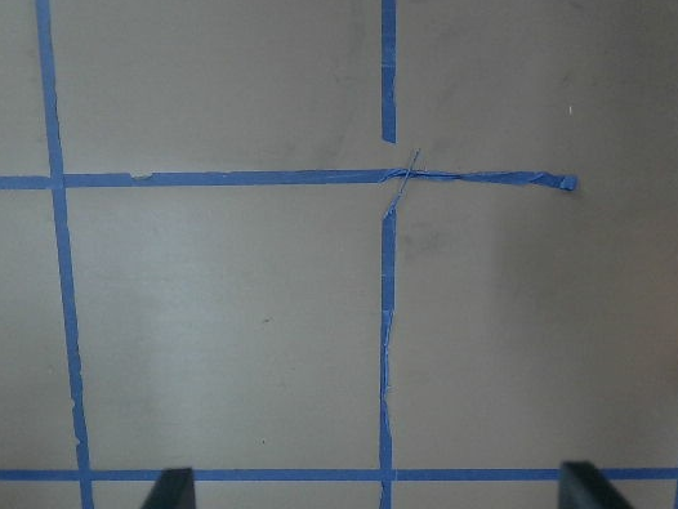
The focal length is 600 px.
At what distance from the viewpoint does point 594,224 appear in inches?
17.43

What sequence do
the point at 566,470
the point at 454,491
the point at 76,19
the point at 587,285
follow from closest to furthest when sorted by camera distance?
the point at 566,470, the point at 76,19, the point at 587,285, the point at 454,491

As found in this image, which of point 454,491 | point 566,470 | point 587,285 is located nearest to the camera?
point 566,470

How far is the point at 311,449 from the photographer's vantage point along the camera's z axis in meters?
0.474

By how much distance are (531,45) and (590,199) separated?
0.386 ft

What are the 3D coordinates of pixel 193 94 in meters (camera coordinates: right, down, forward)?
(-0.104, -0.114, 0.428)

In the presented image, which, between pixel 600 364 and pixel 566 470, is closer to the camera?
pixel 566 470

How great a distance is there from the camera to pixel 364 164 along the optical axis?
0.436 m

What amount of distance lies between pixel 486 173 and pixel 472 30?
0.099 metres

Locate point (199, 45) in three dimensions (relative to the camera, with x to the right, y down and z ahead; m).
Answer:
(-0.099, -0.147, 0.422)

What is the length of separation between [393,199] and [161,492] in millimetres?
333

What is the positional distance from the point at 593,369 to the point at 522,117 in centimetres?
19.9

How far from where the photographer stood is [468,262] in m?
0.448

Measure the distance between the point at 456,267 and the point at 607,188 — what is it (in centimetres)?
12.2

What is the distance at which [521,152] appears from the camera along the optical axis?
0.434 m

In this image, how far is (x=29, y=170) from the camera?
17.22 inches

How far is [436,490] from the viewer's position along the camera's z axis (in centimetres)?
48.0

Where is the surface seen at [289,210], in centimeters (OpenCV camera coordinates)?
(-3.7, -3.2, 44.2)

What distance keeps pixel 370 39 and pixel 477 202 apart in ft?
0.457

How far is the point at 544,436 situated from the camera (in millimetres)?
472

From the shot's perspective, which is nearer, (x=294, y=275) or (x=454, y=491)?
(x=294, y=275)

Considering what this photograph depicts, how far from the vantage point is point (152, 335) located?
45.9 cm
